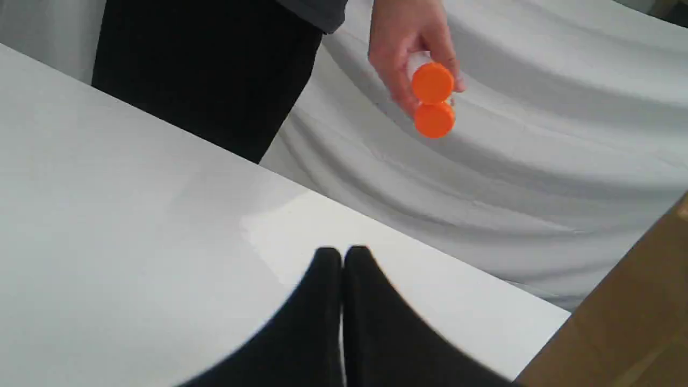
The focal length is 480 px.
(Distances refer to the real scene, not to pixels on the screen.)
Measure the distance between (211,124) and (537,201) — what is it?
94.2 centimetres

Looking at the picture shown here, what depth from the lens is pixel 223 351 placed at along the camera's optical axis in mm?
387

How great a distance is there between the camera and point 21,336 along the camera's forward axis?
1.044ft

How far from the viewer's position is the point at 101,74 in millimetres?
786

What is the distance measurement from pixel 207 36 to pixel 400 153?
729 millimetres

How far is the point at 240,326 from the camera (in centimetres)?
41.7

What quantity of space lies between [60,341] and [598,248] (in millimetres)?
1384

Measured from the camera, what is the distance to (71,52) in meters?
1.327

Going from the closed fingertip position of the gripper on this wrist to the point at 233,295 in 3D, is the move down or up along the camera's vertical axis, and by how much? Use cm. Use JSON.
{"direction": "down", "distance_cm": 9.0}

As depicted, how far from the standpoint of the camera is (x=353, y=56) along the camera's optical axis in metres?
1.249

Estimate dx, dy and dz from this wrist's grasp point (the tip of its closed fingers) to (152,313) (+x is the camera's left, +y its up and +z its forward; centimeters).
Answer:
(14.8, -8.7, 26.4)

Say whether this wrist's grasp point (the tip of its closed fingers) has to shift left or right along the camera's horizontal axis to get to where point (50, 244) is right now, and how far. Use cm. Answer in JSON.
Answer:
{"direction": "left", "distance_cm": 23.5}

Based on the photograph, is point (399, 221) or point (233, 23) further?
point (399, 221)

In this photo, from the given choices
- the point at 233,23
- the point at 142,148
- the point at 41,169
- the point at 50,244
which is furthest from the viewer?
the point at 233,23

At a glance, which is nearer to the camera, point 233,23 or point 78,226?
point 78,226

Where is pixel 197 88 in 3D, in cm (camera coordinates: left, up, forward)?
(21.9, 11.9, 75.4)

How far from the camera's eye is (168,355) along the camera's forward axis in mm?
360

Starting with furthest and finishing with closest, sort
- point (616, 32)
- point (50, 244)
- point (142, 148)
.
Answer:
point (616, 32) > point (142, 148) > point (50, 244)

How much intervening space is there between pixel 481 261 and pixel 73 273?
1.271 metres

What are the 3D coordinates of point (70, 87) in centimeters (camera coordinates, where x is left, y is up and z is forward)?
(35.7, 10.4, 65.0)

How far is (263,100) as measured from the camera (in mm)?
781

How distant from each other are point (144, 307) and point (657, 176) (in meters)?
1.282

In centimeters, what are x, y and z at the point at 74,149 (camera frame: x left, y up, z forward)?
(28.5, 1.8, 52.7)

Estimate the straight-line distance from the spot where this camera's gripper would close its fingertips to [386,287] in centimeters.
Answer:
2.9

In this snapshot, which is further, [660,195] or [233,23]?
[660,195]

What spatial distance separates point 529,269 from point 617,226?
0.885 feet

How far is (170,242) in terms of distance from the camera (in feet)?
1.533
